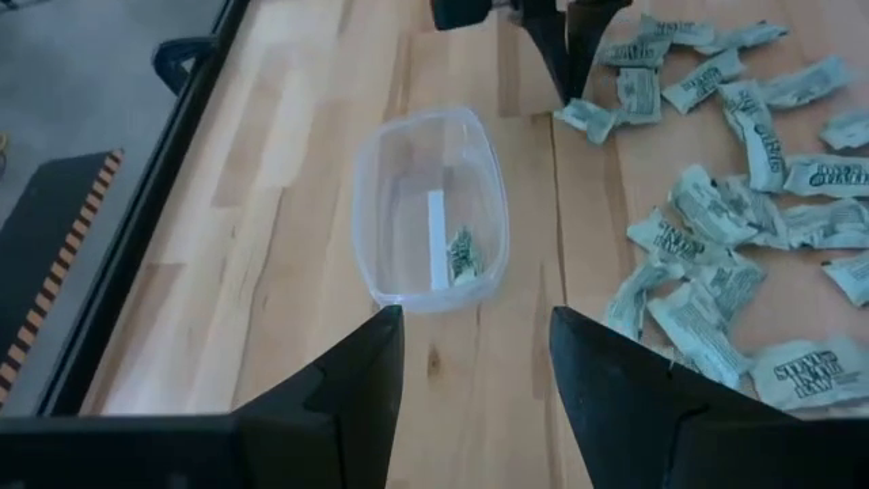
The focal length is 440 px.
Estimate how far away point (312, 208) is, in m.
0.358
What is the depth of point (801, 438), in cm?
4.1
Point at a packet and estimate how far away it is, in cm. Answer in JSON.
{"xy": [809, 374], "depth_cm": 21.8}
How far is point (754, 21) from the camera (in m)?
0.335
